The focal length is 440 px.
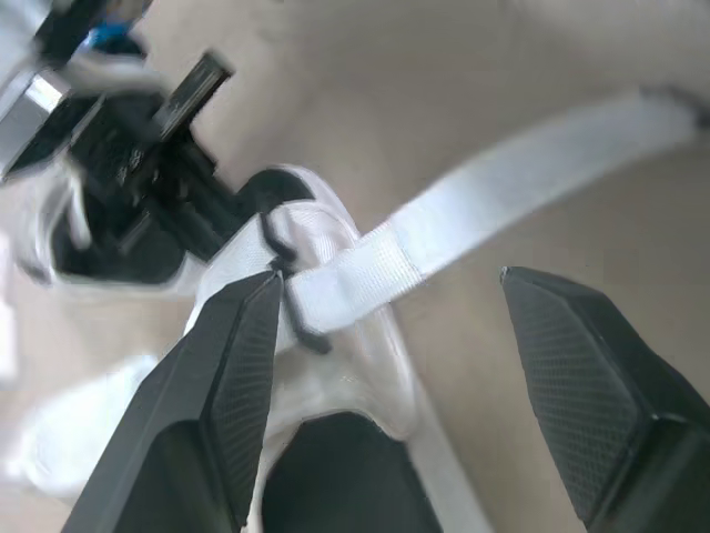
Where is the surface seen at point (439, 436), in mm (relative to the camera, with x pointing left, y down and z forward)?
(-34, 69, 174)

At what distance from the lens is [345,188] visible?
0.232 meters

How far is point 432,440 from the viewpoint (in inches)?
6.90

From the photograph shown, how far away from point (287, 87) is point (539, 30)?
15.7cm

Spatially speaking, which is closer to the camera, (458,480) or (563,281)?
(563,281)

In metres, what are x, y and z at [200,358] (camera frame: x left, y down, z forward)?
(0.024, 0.014, 0.066)

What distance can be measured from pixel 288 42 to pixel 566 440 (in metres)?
0.285

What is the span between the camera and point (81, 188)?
0.198m

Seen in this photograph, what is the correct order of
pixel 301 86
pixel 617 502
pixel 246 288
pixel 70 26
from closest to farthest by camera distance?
pixel 617 502, pixel 246 288, pixel 70 26, pixel 301 86

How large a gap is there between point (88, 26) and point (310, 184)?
0.117m

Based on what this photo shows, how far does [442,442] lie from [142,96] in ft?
0.637

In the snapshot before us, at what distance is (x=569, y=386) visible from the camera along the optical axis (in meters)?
0.073

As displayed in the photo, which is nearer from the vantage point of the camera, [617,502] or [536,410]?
[617,502]

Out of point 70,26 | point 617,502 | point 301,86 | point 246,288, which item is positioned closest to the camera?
point 617,502

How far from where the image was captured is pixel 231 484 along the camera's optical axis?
0.065m

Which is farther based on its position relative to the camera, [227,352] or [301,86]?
[301,86]

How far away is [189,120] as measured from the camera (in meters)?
0.201

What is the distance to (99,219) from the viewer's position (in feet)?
0.694

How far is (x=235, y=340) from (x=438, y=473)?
0.135 metres

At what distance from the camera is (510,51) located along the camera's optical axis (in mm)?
182

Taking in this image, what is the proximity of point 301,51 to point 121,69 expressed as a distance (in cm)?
12.4

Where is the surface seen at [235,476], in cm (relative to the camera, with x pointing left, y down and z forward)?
(1.9, 3.3, 6.7)

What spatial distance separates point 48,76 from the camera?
14.1 cm
